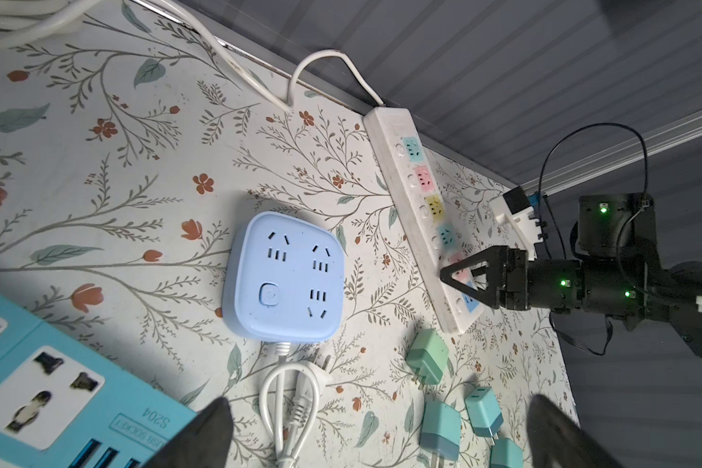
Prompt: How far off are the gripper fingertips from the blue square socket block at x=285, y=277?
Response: Right now, the blue square socket block at x=285, y=277 is 18.4 centimetres from the gripper tips.

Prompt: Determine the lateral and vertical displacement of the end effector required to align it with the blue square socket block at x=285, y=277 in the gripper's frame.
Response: The in-plane displacement from the gripper axis to the blue square socket block at x=285, y=277 amounts to 7.4 centimetres left and 6.0 centimetres down.

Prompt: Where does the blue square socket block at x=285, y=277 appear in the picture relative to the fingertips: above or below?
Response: In the picture, the blue square socket block at x=285, y=277 is above the fingertips.

